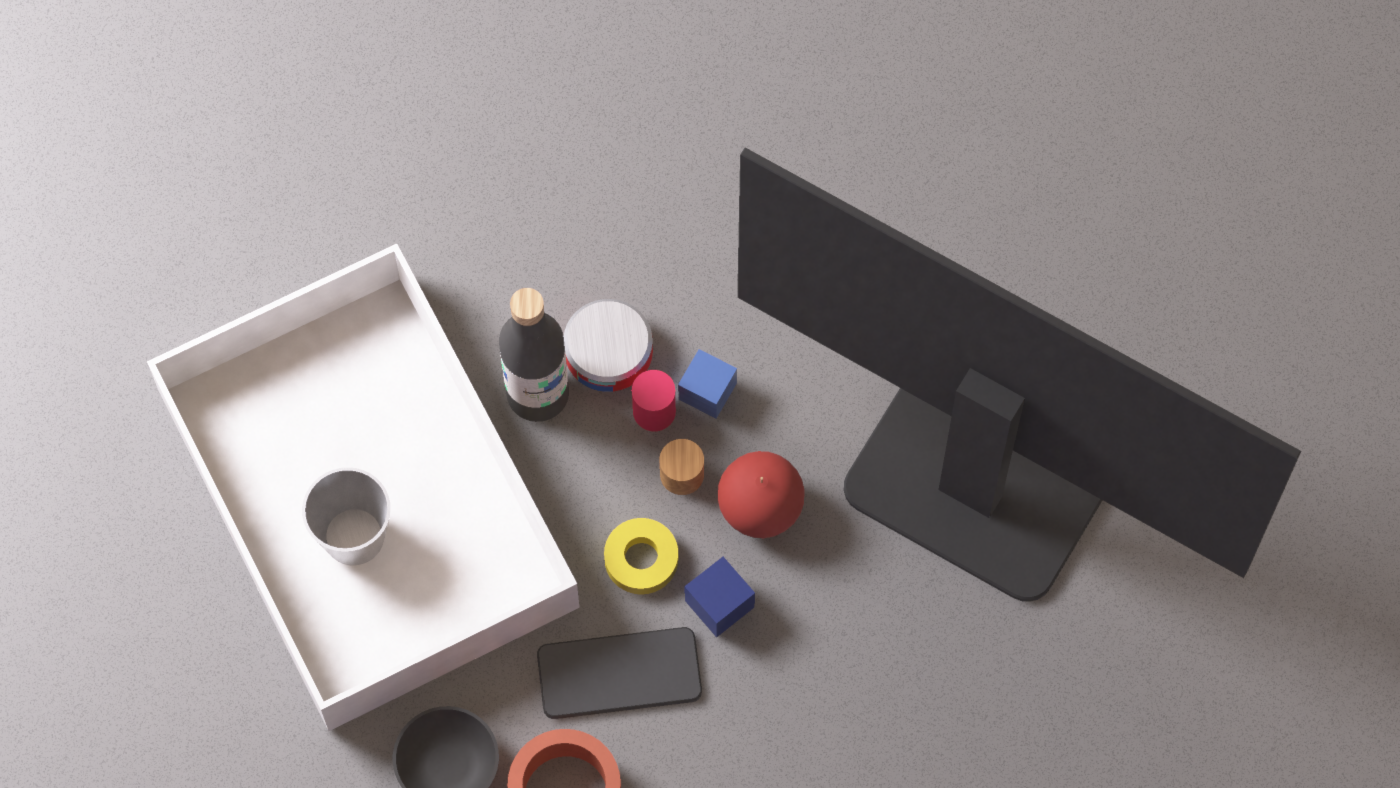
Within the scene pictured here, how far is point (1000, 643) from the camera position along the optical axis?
3501mm

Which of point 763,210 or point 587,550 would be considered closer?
point 763,210

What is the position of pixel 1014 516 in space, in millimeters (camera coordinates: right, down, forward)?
(296, 115, 3534)

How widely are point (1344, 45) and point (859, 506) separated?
27.03 inches

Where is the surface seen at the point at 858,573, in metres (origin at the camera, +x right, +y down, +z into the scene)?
(0.149, 0.169, 3.525)

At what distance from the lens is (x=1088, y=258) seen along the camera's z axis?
3635mm

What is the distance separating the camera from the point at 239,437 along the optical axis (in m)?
3.570

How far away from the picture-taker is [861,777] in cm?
345.7

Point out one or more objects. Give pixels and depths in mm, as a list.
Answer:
- block (707, 383): 3548 mm
- cylinder (653, 400): 3524 mm

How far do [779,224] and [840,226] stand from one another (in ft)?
0.293

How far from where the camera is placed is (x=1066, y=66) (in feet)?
12.159

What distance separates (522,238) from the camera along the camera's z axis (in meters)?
3.644

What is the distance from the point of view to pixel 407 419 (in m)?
3.576

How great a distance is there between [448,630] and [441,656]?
2.67 inches

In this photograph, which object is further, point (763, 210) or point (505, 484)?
point (505, 484)

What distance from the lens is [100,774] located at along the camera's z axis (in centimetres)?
346.0

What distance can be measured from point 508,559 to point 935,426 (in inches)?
16.70
